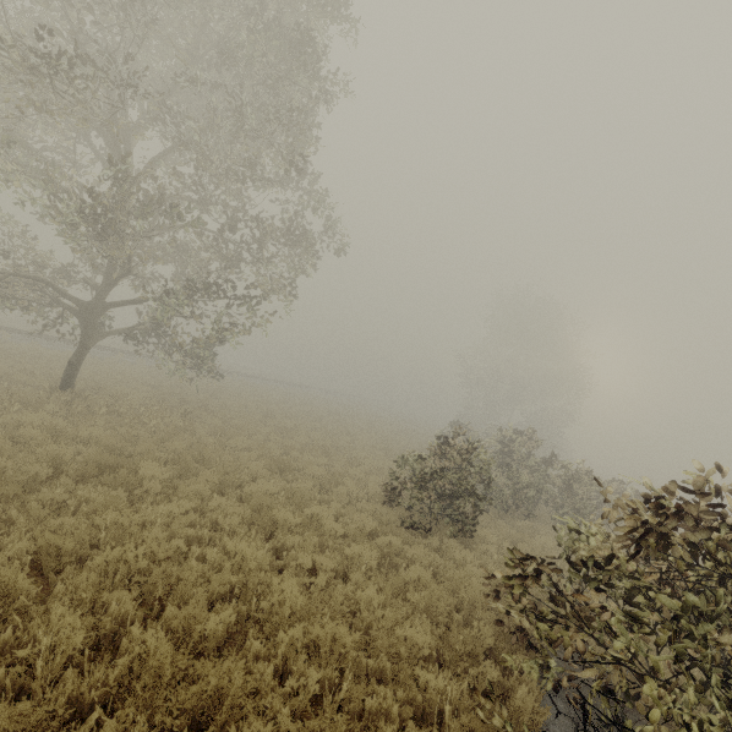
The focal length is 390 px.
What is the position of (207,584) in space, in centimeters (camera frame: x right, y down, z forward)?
(-233, 323, 577)

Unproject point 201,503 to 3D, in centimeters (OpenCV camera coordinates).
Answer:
(-372, 313, 889)

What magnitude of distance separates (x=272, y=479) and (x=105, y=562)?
5.66 m

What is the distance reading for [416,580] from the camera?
730 centimetres

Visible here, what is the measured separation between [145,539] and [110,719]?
2950mm

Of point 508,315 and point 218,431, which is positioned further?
point 508,315

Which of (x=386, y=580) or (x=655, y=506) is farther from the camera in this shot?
(x=386, y=580)

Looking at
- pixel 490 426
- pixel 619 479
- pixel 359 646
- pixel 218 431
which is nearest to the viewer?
pixel 359 646

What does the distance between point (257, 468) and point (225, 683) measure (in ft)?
25.2

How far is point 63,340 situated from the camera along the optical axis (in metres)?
26.9

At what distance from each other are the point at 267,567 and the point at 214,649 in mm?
1777

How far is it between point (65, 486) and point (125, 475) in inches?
39.4

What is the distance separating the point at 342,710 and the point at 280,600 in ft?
5.23

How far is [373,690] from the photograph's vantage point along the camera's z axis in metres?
4.77

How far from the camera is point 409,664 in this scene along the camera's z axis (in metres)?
5.51

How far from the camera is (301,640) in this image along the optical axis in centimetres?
501

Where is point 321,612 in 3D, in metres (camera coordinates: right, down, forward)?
(-0.65, 3.60, 5.67)

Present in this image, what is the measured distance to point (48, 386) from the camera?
1419 centimetres

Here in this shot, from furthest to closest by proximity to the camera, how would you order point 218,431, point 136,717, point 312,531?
point 218,431
point 312,531
point 136,717

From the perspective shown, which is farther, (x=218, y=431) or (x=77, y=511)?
(x=218, y=431)

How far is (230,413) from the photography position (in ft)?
64.7

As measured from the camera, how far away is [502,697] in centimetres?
549
